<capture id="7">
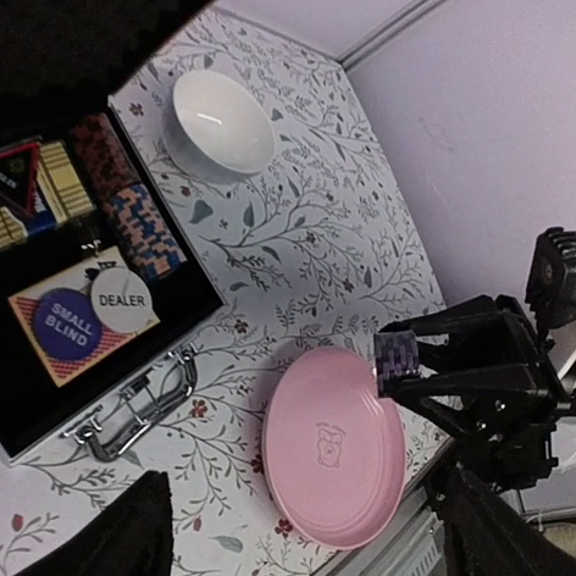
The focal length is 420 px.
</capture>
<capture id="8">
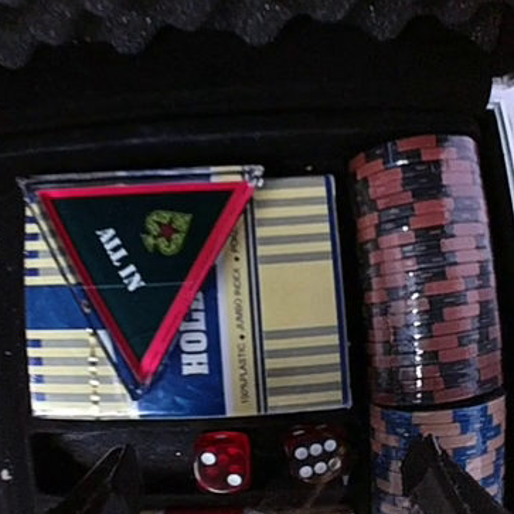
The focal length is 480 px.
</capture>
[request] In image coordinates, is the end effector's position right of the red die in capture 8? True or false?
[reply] True.
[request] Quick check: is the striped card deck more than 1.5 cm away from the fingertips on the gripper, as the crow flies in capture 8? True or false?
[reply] True.
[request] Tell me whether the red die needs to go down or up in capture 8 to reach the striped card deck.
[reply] Up.
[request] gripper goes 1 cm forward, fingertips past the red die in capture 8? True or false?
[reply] False.
